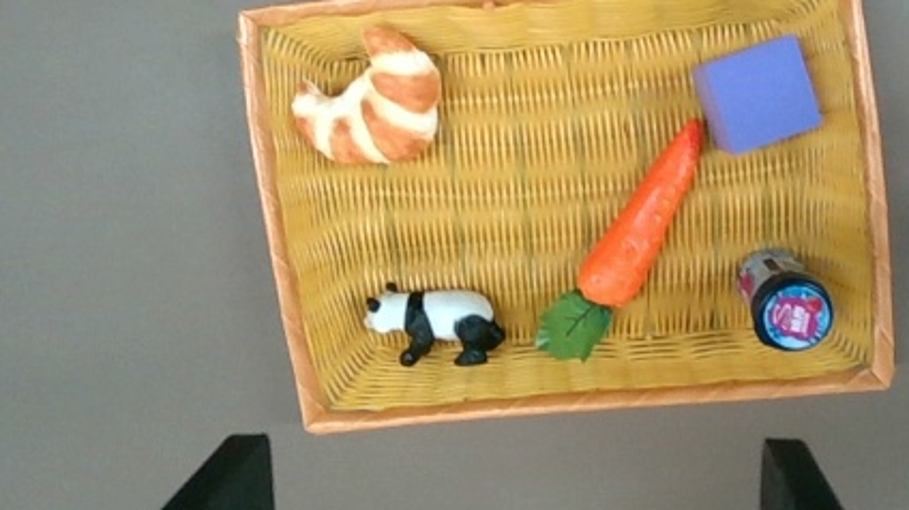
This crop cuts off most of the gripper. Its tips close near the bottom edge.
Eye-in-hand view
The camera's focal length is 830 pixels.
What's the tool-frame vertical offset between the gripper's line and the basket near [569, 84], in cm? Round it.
Up: 9 centimetres
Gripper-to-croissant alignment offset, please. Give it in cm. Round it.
Left: 11 centimetres, then up: 6 centimetres
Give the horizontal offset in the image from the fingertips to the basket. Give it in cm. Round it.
Right: 1 centimetre
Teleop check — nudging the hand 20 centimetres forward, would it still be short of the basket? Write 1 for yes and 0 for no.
1
